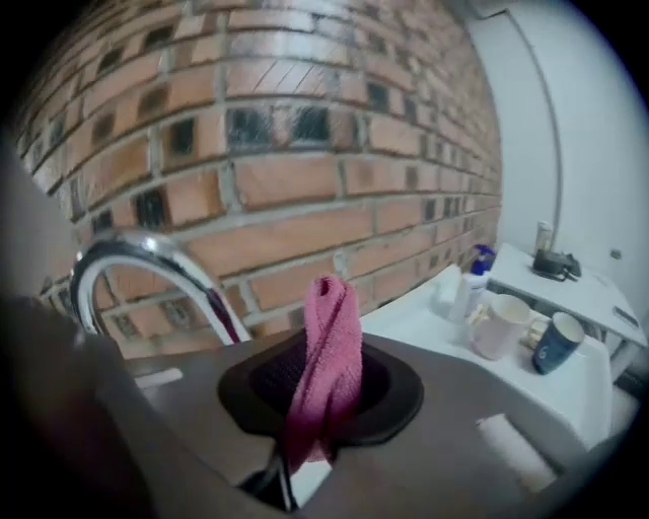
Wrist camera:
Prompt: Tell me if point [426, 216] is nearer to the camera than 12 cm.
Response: no

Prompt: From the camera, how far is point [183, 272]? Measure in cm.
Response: 7.3 cm or so.

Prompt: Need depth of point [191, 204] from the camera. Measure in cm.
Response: Point [191, 204] sits about 12.0 cm away.

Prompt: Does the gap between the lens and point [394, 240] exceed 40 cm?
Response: no

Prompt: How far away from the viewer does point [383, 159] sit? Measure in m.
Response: Around 0.191 m.

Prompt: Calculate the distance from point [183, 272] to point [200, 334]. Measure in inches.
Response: That's roughly 5.9 in.

